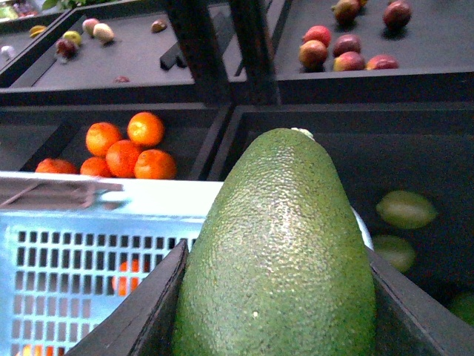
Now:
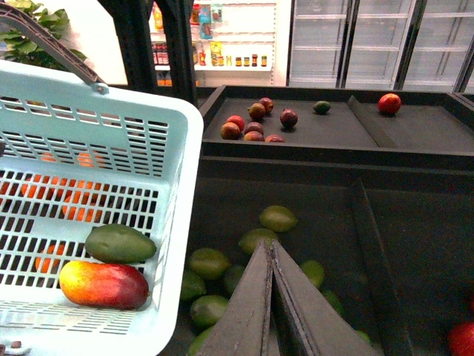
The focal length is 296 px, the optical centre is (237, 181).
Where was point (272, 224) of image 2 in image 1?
[399, 221]
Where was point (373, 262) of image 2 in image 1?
out of view
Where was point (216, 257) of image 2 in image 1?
hidden
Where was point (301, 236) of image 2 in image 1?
[442, 234]
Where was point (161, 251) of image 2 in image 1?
out of view
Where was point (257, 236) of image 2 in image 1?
[380, 246]
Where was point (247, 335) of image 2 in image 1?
on the gripper
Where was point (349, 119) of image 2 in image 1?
out of view
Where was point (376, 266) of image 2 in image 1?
out of view
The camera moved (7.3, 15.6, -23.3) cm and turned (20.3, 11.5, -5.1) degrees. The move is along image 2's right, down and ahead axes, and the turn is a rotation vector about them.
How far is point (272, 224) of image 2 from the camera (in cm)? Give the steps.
In image 1: (399, 221)
Lens distortion: small
Without the rotation = (399, 221) rotated by (-20.3, -11.5, 5.1) degrees = (334, 342)
Disparity in y = 342 − 224 = 118 px
Pixels from centre = 342 − 181 = 161 px
Depth = (focal length × move down − pixels from centre × move ahead) ÷ disparity = (296 × 15.6 − 161 × (-23.3)) ÷ 118 = (4617.6 − (-3751.3)) ÷ 118 = 8368.9 ÷ 118 = 70.9 cm
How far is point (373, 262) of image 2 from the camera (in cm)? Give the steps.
In image 1: out of view, so can't triangulate
Estimated depth ≈ 62.4 cm
